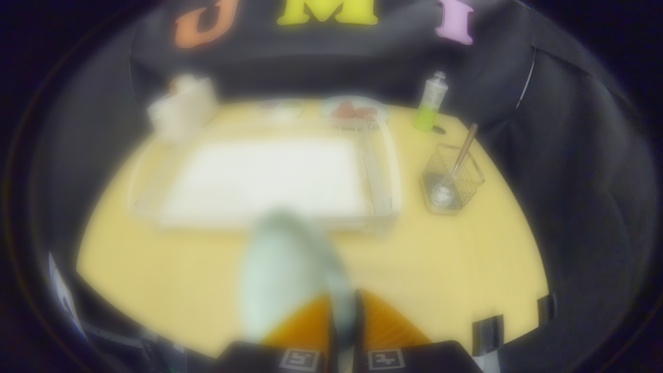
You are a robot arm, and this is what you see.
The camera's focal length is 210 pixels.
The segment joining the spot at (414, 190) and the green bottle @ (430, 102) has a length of 29.2 centimeters.
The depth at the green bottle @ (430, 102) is 45.3 centimeters.
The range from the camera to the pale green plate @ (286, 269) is 19.1 centimeters.
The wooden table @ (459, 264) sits 25.1 centimeters from the camera.
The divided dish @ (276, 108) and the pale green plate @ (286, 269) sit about 54.9 centimeters from each other.
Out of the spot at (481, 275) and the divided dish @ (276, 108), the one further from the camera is the divided dish @ (276, 108).
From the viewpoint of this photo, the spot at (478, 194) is 35.9 centimeters away.
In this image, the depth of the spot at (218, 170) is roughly 38.6 centimeters.
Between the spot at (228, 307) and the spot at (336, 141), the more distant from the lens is the spot at (336, 141).
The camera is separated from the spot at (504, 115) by 64.9 centimeters.
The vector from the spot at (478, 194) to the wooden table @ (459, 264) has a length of 19.4 centimeters.
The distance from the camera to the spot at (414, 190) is 36.2 centimeters.
